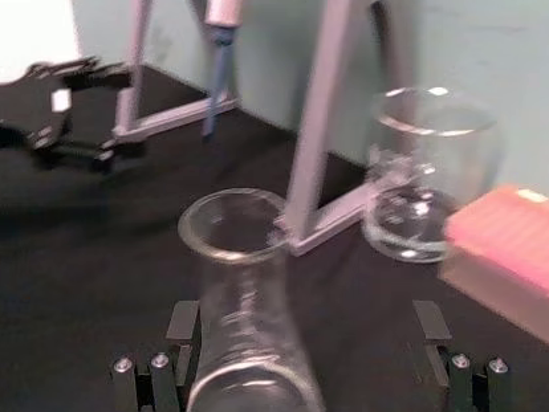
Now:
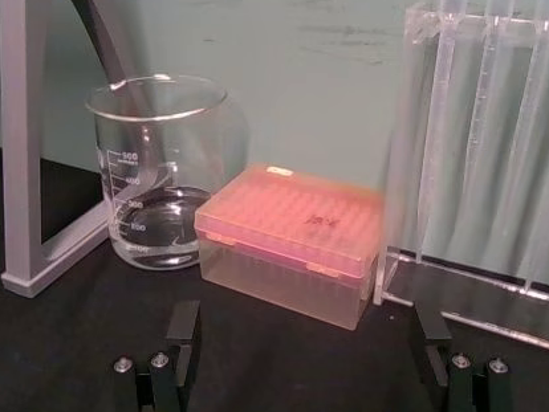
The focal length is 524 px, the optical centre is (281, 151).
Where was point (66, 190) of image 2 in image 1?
[331, 173]
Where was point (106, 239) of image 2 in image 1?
[359, 220]
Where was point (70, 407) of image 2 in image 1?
[328, 350]
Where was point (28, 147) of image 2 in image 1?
[320, 137]
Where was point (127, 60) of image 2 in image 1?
[406, 73]
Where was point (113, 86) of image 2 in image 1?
[388, 93]
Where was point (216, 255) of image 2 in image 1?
[455, 259]
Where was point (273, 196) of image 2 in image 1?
[523, 219]
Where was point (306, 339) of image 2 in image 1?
[536, 359]
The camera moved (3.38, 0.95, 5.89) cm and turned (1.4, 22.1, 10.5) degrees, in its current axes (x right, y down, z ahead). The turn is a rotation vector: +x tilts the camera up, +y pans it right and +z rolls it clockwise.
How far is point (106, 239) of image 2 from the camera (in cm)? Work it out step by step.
Match in image 1: (359, 220)
Lens distortion: small
Corrected for the turn = (359, 220) rotated by (-1.4, -22.1, -10.5) degrees = (168, 237)
Parallax in x = 168 - 106 = 62 px
Pixels from centre = 168 - 281 = -113 px
Depth = (focal length * move right - pixels from centre * move ahead) / parallax = (524 * 3.38 - (-113) * 5.89) / 62 = (1771.12 - (-665.57)) / 62 = 2436.69 / 62 = 39.3 cm
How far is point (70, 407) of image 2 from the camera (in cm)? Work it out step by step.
Match in image 1: (328, 350)
Lens distortion: small
Corrected for the turn = (328, 350) rotated by (-1.4, -22.1, -10.5) degrees = (161, 377)
Parallax in x = 161 - 70 = 91 px
Pixels from centre = 161 - 281 = -120 px
Depth = (focal length * move right - pixels from centre * move ahead) / parallax = (524 * 3.38 - (-120) * 5.89) / 91 = (1771.12 - (-706.8)) / 91 = 2477.92 / 91 = 27.2 cm
